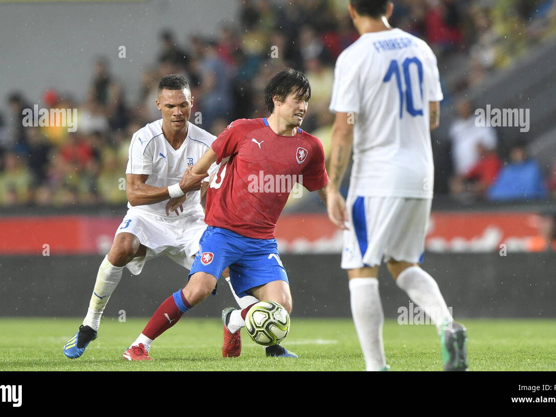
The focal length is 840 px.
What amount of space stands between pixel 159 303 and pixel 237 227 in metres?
5.10

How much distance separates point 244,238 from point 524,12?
9683 mm

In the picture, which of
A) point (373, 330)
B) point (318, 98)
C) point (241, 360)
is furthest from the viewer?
point (318, 98)

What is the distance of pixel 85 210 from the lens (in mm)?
11694

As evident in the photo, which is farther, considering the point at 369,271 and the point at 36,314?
the point at 36,314

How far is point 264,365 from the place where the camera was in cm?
540

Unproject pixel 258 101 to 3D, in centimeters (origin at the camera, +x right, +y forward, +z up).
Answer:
(-32, 1339, 171)

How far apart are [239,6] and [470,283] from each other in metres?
7.41

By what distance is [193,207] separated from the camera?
682 centimetres

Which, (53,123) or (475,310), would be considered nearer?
(475,310)

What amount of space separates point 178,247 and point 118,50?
10.0 meters

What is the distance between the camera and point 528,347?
22.4 ft

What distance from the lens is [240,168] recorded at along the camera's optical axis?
19.5ft

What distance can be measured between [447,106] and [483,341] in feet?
20.6

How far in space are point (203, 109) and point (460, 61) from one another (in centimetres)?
435

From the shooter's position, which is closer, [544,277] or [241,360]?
[241,360]

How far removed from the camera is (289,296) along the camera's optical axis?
19.7 ft

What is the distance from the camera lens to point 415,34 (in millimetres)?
13734

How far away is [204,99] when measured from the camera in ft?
44.2

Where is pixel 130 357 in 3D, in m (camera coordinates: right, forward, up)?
(-1.01, 5.79, -1.02)

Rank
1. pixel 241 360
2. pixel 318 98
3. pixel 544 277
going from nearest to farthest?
pixel 241 360, pixel 544 277, pixel 318 98

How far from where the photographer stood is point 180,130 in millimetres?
6568

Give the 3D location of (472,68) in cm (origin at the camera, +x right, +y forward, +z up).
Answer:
(318, 1375, 228)
